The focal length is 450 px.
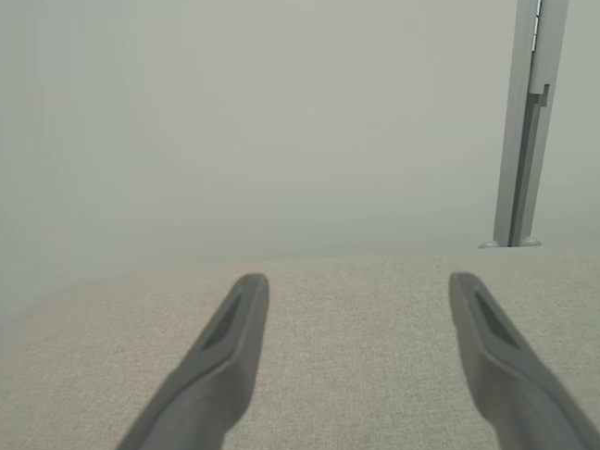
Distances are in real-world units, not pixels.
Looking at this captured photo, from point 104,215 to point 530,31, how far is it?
0.719 metres

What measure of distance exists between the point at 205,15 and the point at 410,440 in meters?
0.616

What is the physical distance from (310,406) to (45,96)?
65.3 cm

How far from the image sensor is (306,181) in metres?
0.738

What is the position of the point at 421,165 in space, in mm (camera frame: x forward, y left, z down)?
(711, -195, -95)

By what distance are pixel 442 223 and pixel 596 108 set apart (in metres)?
0.300

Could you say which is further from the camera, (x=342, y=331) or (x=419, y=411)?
(x=342, y=331)

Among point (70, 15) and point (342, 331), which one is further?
point (70, 15)

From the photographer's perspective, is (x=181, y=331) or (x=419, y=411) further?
(x=181, y=331)

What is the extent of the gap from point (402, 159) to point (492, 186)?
0.158 meters

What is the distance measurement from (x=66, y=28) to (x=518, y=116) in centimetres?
66.6

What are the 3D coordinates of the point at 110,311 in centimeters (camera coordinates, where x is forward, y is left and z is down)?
(42.9, 16.8, 7.9)

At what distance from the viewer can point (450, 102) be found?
0.673 meters

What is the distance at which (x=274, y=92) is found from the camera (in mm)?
691

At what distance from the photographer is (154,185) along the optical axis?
2.500 feet

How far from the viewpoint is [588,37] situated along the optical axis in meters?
0.620

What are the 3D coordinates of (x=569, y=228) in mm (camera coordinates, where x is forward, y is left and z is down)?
(732, -472, 4)

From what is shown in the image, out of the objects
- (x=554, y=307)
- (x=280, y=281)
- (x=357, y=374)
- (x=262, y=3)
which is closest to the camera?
(x=357, y=374)

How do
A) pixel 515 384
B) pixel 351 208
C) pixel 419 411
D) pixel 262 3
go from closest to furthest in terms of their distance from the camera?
pixel 515 384 < pixel 419 411 < pixel 262 3 < pixel 351 208

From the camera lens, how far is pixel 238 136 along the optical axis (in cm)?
72.0

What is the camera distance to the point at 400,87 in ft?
2.208

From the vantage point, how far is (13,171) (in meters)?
0.773

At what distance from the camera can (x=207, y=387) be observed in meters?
0.076
